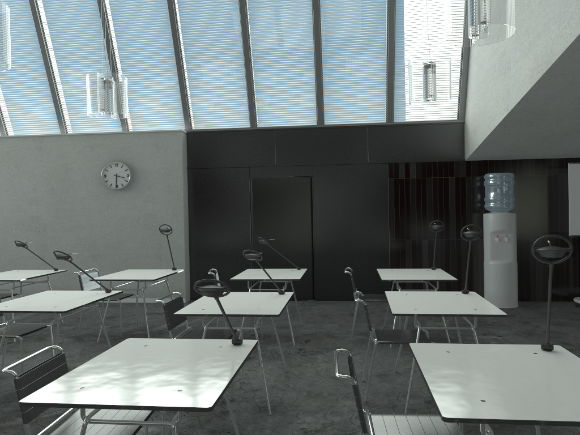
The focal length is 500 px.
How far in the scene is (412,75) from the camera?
434 cm

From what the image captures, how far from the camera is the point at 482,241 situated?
7.04m

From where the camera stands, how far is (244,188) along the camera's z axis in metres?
7.43

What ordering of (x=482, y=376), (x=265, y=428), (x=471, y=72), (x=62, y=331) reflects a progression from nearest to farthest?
1. (x=482, y=376)
2. (x=265, y=428)
3. (x=62, y=331)
4. (x=471, y=72)

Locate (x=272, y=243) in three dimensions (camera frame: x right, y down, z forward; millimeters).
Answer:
(-258, 380, 7251)

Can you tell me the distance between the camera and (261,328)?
5.24m

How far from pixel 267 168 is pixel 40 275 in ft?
11.0

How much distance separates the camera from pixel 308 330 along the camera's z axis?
5.53 meters

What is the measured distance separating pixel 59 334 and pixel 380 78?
5198 millimetres

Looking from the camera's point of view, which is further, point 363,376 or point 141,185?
point 141,185

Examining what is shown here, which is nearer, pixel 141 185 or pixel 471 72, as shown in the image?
pixel 471 72

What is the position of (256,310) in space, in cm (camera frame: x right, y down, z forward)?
(-22, 62, 335)

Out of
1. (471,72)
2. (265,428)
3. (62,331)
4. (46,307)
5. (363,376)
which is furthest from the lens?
(471,72)

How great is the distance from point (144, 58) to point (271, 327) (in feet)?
14.1

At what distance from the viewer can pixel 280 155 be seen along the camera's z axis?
24.1 ft

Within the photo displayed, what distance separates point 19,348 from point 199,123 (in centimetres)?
394

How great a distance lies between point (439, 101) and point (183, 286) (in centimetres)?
454

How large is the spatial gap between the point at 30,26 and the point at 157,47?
1884 millimetres

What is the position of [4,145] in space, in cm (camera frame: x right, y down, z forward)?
(-435, -110, 764)

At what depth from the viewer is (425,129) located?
23.4 ft

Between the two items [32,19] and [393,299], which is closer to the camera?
[393,299]

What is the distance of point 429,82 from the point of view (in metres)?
4.24

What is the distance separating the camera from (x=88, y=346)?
5020mm
